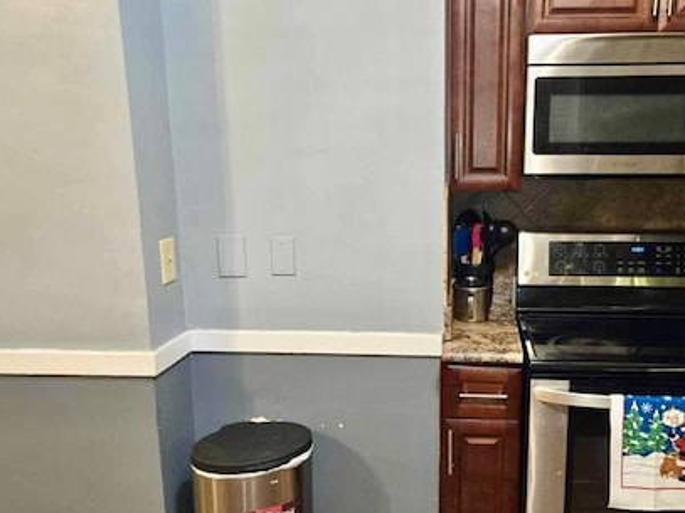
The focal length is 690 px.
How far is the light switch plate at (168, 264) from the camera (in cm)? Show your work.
Opposite edges: (165, 237), (169, 284)
Physical size ≈ 12.8 cm
Apparent size = √((169 − 165)² + (284 − 237)²) = 47 px
Depth = focal length × physical size / apparent size = 690 × 12.8 / 47 = 187.9 cm
